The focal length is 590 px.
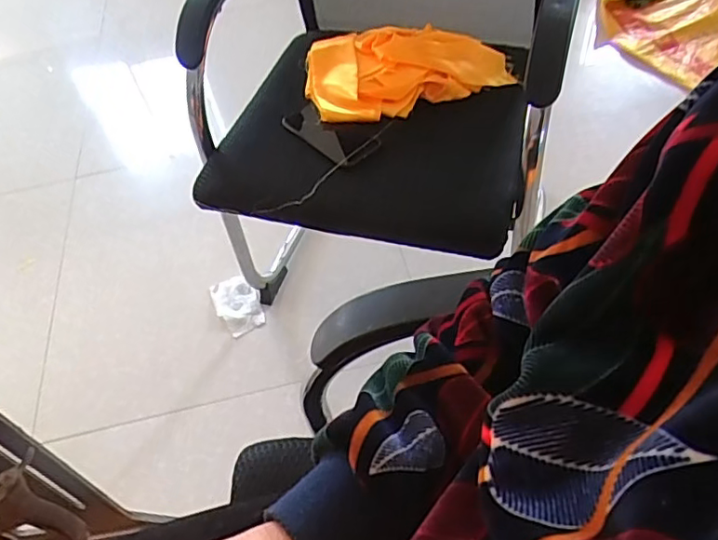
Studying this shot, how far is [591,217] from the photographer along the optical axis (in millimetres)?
281

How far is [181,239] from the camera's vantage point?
1.420 meters

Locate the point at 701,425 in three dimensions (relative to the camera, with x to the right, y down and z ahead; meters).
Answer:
(0.113, 0.051, 0.195)

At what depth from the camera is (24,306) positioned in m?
1.339

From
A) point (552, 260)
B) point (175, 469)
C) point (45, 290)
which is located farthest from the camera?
point (45, 290)

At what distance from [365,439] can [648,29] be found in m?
1.840

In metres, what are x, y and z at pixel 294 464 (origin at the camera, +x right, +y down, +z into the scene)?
(-0.065, 0.195, 0.596)

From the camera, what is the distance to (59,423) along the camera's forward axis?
3.705 feet

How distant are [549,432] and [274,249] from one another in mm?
1175

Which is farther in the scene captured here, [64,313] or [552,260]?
[64,313]

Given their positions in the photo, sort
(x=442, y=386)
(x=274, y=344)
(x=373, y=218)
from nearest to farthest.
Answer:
(x=442, y=386) → (x=373, y=218) → (x=274, y=344)

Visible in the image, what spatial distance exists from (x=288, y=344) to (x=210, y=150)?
438 mm

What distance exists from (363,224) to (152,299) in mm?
723

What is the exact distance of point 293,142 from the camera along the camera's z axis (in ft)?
2.947

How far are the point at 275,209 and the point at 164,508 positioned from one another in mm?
571

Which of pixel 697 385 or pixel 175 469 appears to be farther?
pixel 175 469

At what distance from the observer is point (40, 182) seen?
1666mm

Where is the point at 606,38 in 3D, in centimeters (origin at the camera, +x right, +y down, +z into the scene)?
(74.5, -69.4, 178.2)

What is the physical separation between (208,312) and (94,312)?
0.261 m

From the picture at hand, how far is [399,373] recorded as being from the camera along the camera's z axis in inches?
13.98

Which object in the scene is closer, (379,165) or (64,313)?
(379,165)

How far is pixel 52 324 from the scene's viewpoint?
4.227ft

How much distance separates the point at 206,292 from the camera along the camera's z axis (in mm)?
1318
